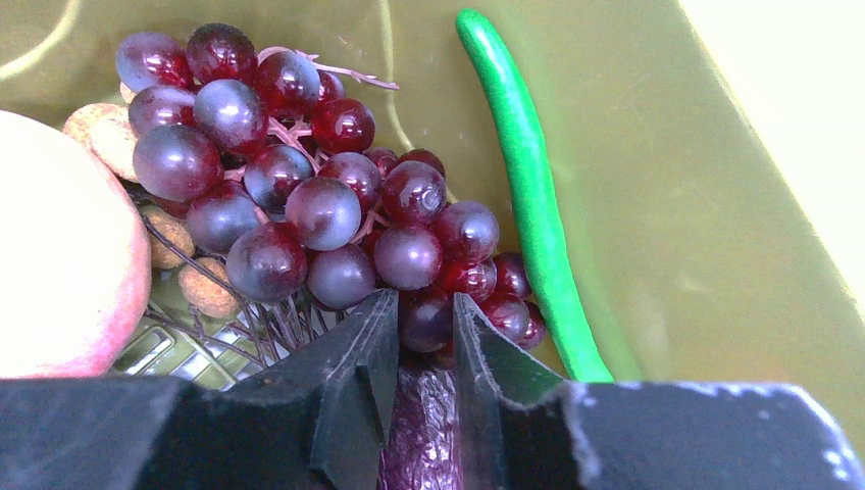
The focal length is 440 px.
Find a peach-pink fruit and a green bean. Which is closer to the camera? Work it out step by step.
Peach-pink fruit: pixel (52, 256), depth: about 9.9 cm
Green bean: pixel (531, 195), depth: about 13.8 cm
Depths: 9.9 < 13.8
Closer to the camera: peach-pink fruit
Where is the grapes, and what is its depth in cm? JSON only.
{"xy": [307, 195], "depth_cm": 11.2}
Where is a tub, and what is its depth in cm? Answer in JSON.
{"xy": [694, 204], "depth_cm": 12.0}
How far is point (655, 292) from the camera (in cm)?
14.7
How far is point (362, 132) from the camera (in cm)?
13.1
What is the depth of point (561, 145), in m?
0.133
